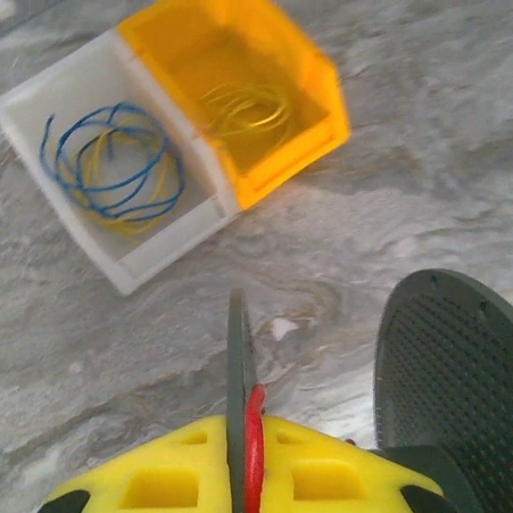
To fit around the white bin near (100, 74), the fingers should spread 4.8 inches.
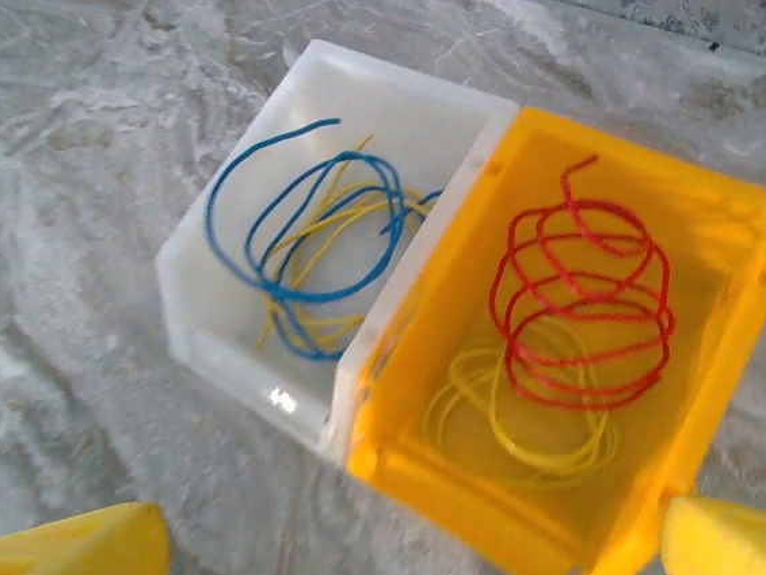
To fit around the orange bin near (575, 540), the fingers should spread 4.8 inches.
